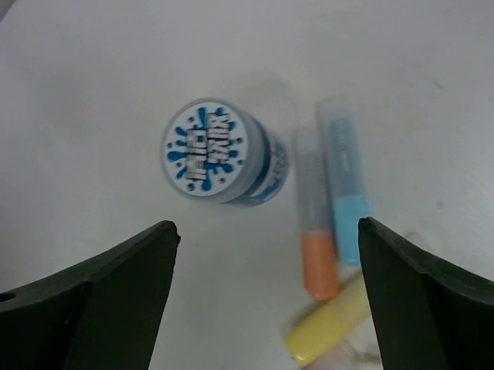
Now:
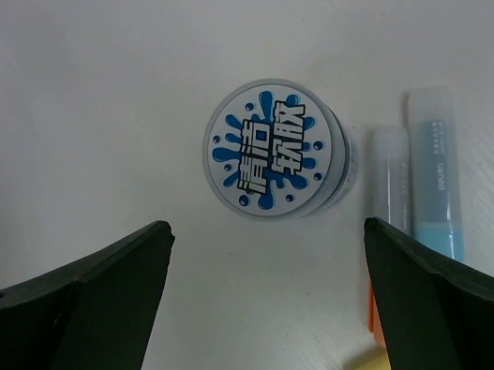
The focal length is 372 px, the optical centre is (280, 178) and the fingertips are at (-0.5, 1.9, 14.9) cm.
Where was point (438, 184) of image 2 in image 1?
[343, 166]
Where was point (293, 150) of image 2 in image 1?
[223, 146]
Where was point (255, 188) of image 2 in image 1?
[198, 177]
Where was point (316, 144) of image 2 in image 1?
[238, 140]
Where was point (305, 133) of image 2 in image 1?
[230, 133]
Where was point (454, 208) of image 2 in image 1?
[359, 184]
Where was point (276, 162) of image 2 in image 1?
[212, 156]
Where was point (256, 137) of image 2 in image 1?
[197, 140]
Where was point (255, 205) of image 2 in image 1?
[199, 189]
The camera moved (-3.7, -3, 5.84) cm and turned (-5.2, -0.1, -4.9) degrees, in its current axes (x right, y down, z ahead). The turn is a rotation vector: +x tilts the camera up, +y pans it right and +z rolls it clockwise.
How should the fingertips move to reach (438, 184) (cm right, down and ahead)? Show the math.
In image 1: (343, 166)
Lens distortion: small
Corrected for the turn = (343, 166) rotated by (5.2, 0.1, 4.9) degrees = (346, 138)
Shift in x = 346 - 438 = -92 px
Pixels from centre = 346 - 280 = 66 px
Depth = (focal length · move right - pixels from centre · move ahead) / shift = (372 · (-3.7) - 66 · 5.84) / (-92) = (-1376.4 - 385.44) / (-92) = -1761.84 / (-92) = 19.2 cm
Right of the camera = (x - centre x) · depth / focal length = (438 - 280) · 19.2 / 372 = 8.2 cm
Down from the camera = (y - centre y) · depth / focal length = (184 - 178) · 19.2 / 372 = 0.3 cm
From the fingertips = (right, down, depth) - fingertips = (8.2, 0.3, 19.2) - (-0.5, 1.9, 14.9) = (8.7, -1.6, 4.3) cm
Would the fingertips close on that exact spot? no
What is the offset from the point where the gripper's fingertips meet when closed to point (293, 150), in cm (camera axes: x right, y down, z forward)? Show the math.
In image 1: (223, 146)
Lens distortion: small
Corrected for the turn = (223, 146) rotated by (5.2, 0.1, 4.9) degrees = (227, 107)
Shift in x = 227 - 293 = -66 px
Pixels from centre = 227 - 280 = -53 px
Depth = (focal length · move right - pixels from centre · move ahead) / shift = (372 · (-3.7) - (-53) · 5.84) / (-66) = (-1376.4 - (-309.52)) / (-66) = -1066.88 / (-66) = 16.2 cm
Right of the camera = (x - centre x) · depth / focal length = (293 - 280) · 16.2 / 372 = 0.6 cm
Down from the camera = (y - centre y) · depth / focal length = (150 - 178) · 16.2 / 372 = -1.2 cm
From the fingertips = (right, down, depth) - fingertips = (0.6, -1.2, 16.2) - (-0.5, 1.9, 14.9) = (1.1, -3.1, 1.3) cm
Would the fingertips close on that exact spot? no
